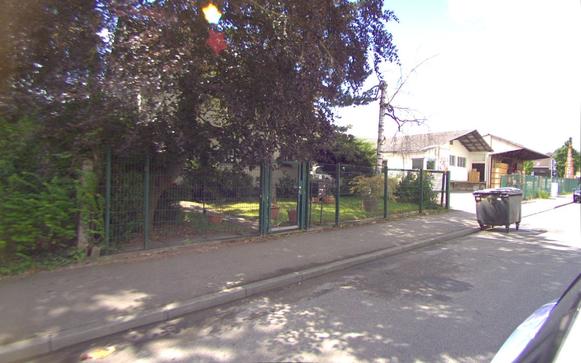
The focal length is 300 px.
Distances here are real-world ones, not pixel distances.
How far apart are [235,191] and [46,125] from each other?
947 cm

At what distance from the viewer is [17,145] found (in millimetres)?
5253

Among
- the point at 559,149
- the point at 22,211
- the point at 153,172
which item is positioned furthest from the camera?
the point at 559,149

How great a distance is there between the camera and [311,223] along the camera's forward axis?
827 centimetres

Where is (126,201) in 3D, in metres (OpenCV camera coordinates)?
(-2.90, 0.40, 5.44)

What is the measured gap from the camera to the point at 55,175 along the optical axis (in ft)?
16.5

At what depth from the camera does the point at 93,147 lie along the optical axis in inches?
201

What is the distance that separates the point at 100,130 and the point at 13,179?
173 cm

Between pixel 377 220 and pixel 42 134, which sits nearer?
pixel 42 134

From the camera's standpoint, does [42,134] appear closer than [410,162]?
Yes

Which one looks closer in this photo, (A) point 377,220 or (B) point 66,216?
(B) point 66,216

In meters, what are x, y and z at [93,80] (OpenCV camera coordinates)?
(-2.42, -1.18, 3.76)

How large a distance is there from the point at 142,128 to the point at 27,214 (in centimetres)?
192

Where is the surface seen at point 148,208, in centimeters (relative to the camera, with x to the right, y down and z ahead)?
(-291, 61, 631)

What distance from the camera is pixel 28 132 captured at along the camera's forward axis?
175 inches

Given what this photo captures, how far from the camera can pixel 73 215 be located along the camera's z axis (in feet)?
14.8

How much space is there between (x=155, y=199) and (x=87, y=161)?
6.53 ft

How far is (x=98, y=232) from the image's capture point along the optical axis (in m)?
5.11

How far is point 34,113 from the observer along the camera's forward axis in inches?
197

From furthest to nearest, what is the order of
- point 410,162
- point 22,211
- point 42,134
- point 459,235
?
point 410,162
point 459,235
point 42,134
point 22,211

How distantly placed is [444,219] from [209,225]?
7982 millimetres

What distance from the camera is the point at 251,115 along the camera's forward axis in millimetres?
5911

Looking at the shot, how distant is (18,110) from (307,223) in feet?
19.2
